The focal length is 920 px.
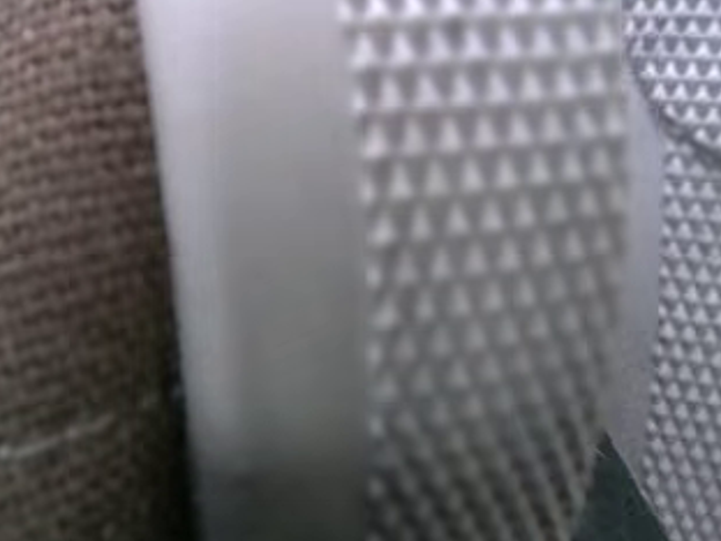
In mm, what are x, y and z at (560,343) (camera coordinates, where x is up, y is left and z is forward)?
(-5, -13, 65)

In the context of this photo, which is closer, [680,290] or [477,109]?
[477,109]

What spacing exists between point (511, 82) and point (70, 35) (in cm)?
2.9

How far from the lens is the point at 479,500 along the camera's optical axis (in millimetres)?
67

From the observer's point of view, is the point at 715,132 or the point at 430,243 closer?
the point at 430,243

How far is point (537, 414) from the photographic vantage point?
66 millimetres

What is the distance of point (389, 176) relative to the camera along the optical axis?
58mm

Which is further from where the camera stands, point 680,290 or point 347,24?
point 680,290

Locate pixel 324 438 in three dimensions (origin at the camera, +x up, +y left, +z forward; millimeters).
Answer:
(-11, 3, 62)

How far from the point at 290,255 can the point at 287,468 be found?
0.048ft

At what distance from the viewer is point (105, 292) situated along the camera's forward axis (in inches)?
2.41

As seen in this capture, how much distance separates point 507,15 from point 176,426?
37 millimetres

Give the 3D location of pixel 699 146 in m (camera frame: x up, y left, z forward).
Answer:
(0.012, -0.032, 0.093)

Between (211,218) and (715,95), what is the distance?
0.057 m

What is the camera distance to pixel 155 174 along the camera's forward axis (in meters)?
0.061

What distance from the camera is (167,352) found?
6.5 cm

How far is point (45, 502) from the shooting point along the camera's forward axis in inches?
2.47

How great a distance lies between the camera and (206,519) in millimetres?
64

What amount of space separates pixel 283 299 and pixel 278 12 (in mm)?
18

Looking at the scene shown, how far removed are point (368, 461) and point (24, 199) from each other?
1.14 inches

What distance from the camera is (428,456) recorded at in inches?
2.52
